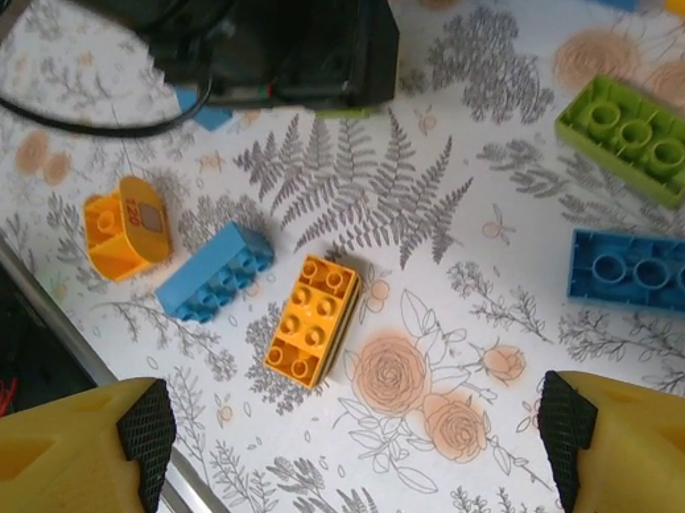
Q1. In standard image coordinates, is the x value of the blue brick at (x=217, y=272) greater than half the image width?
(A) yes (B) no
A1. B

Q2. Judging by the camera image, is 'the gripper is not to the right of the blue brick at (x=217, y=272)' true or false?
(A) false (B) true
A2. A

